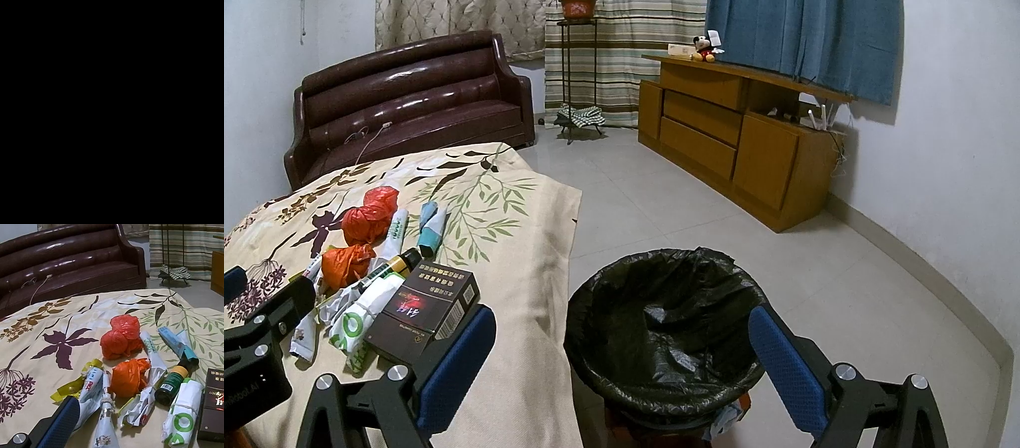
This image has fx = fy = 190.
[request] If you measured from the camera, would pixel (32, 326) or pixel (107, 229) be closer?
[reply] pixel (32, 326)
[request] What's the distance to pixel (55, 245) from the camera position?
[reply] about 86.1 inches
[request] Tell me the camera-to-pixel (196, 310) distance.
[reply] about 15.3 inches
